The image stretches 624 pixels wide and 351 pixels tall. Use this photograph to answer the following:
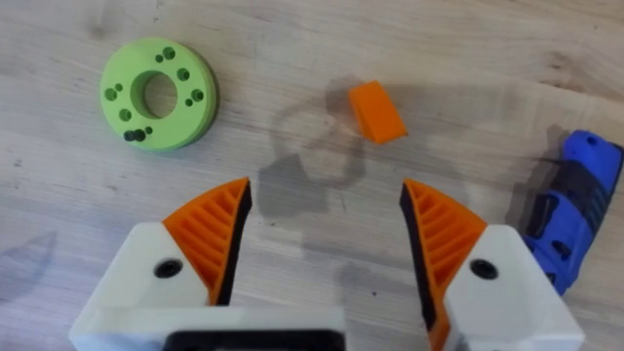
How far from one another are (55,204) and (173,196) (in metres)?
0.106

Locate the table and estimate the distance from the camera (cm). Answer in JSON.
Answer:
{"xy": [292, 58], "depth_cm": 29.2}

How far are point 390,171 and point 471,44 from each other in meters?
0.122

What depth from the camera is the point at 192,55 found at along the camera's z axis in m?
0.278

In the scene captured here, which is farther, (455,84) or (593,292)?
(593,292)

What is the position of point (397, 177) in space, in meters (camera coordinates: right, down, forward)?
(0.070, 0.006, 0.310)

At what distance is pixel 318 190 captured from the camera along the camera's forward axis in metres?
0.312

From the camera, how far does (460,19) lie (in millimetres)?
286

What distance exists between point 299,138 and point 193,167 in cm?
9.6

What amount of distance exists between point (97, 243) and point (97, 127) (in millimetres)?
105

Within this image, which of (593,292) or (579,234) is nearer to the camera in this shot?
(579,234)

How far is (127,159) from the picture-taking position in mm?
308

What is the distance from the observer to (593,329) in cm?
33.4

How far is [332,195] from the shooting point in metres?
0.313

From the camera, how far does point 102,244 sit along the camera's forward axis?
32.2 cm

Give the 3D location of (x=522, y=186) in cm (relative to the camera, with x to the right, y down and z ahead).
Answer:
(17.9, 1.4, 31.0)

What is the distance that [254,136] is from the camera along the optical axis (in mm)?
304
